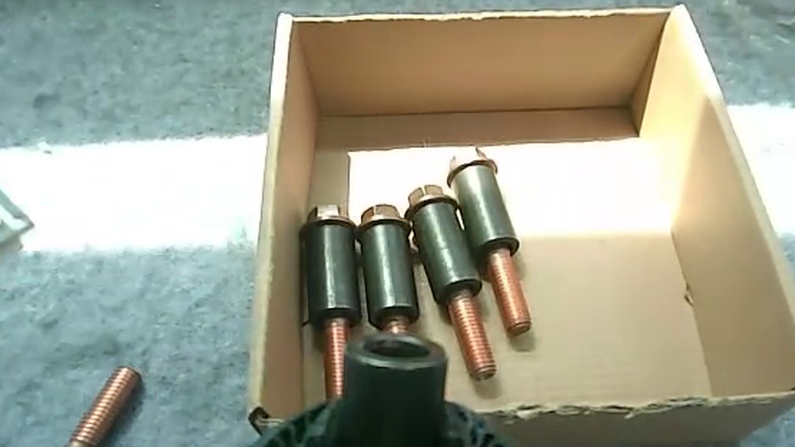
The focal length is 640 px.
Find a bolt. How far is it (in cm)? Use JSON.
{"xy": [471, 174], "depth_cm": 24.4}
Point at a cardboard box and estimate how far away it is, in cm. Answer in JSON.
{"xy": [672, 335], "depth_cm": 23.0}
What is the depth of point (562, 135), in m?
0.28
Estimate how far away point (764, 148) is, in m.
0.28
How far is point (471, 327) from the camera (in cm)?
21.9
